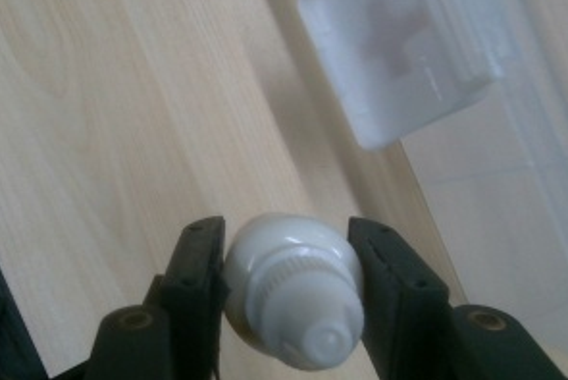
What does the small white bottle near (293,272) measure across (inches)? 1.0
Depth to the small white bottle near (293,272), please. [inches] 3.1
